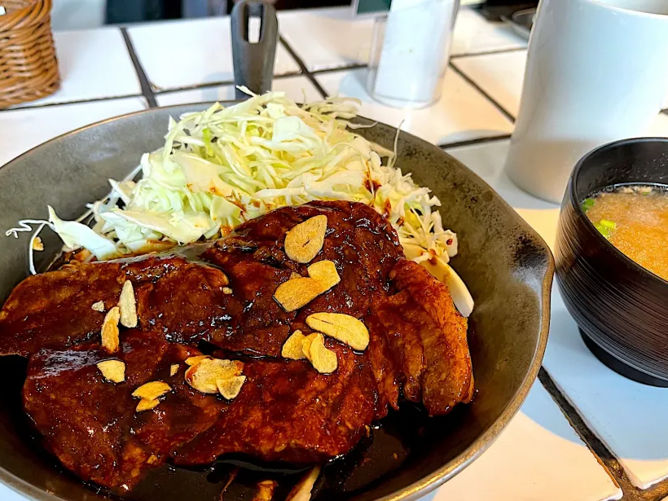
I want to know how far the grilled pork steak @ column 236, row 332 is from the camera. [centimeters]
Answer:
around 31 cm
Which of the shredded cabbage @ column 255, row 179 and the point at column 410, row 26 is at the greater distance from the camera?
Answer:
the point at column 410, row 26
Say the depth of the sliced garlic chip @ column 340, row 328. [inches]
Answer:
around 12 in
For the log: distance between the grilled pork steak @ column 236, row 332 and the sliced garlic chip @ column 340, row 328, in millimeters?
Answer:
around 39 mm
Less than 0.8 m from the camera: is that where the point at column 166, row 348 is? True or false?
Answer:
true
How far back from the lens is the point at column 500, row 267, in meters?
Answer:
around 0.33 m
